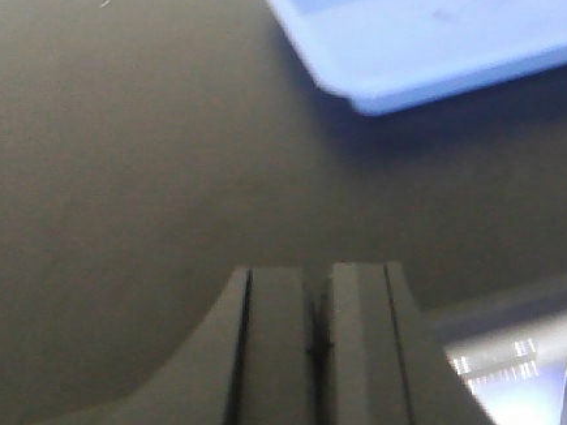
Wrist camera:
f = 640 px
the point at [77, 357] depth estimate (mm) = 291
depth of the point at [486, 44] (mm) = 428
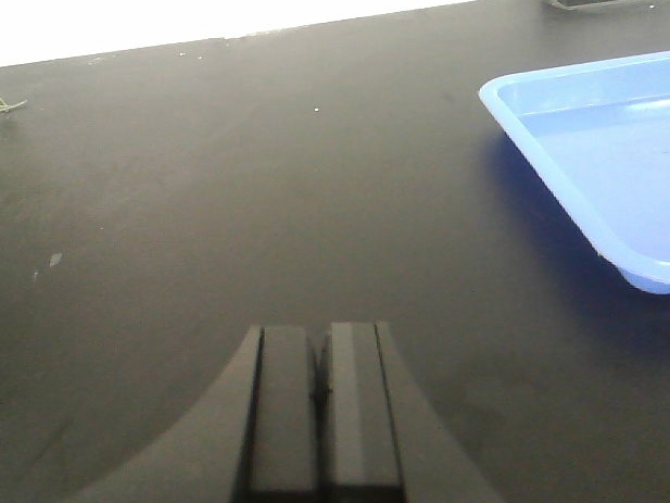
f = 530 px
the point at [630, 443] depth estimate (mm) = 226
depth of the point at [80, 290] (mm) = 344
